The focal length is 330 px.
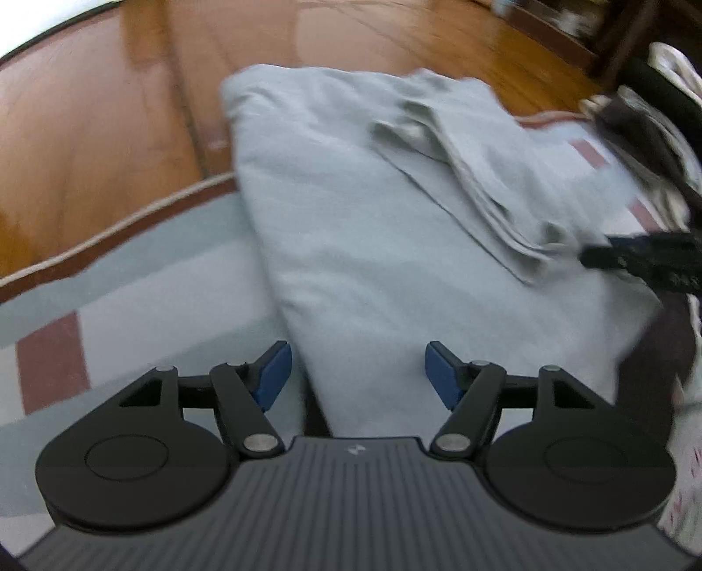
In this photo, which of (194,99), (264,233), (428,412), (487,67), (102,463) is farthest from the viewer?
(487,67)

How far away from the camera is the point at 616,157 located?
362 millimetres

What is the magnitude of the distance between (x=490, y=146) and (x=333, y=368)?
0.697 ft

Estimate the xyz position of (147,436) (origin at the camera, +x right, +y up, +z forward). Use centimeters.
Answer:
(-4.6, -3.6, 5.6)

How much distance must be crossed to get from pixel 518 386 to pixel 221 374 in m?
0.09

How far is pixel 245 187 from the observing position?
0.20 meters

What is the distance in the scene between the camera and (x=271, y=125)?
0.744 feet

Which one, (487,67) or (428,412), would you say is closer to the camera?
(428,412)

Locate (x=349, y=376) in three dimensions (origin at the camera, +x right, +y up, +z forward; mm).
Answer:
(-2, -48, 151)

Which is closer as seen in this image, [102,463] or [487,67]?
[102,463]

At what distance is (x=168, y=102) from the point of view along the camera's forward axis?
0.876ft

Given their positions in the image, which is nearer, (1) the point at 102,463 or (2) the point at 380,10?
(1) the point at 102,463

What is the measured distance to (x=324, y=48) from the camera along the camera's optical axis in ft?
1.20

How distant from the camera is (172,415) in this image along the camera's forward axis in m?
0.07

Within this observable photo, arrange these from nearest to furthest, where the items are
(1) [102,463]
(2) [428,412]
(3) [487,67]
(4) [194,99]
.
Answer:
1. (1) [102,463]
2. (2) [428,412]
3. (4) [194,99]
4. (3) [487,67]

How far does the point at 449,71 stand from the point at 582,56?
68.2 cm

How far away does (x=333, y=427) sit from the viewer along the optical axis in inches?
5.51

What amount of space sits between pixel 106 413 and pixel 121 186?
218 mm

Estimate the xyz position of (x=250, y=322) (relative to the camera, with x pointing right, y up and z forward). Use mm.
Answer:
(-53, -25, 162)

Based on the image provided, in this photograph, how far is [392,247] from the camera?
197 millimetres

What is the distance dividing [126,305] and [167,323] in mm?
31

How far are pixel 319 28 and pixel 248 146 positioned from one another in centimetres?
34.9

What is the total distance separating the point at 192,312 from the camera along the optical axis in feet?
0.52
